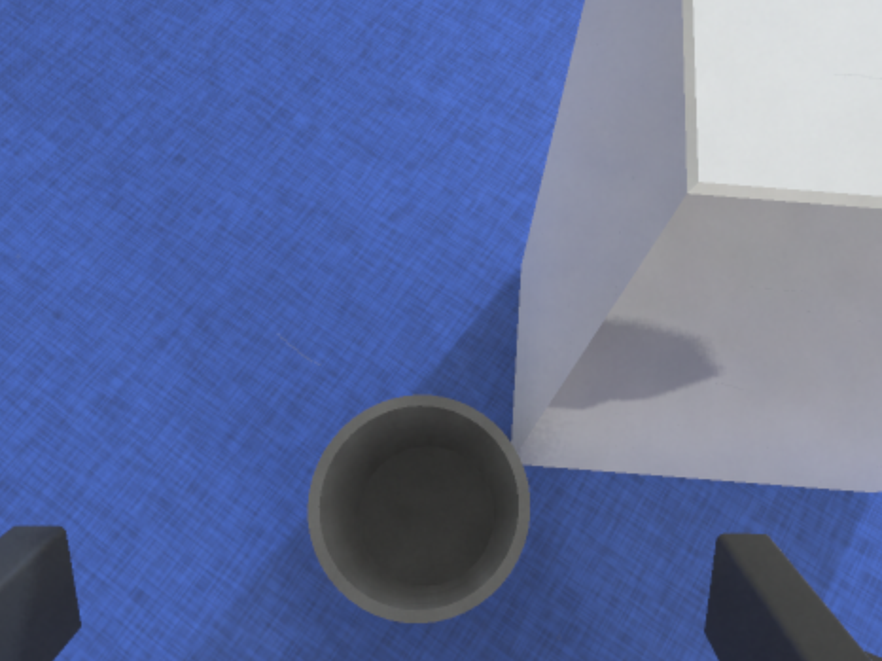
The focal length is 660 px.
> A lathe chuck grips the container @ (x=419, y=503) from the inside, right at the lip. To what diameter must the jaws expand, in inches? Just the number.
2.2
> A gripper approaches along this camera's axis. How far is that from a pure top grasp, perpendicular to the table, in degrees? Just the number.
19
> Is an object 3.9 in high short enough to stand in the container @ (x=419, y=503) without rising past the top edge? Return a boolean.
False
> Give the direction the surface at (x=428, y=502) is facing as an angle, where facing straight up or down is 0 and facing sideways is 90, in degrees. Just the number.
0
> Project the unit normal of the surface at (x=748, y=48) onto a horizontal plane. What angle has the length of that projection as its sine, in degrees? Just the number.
0
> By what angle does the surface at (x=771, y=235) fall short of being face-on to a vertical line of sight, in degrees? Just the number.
90
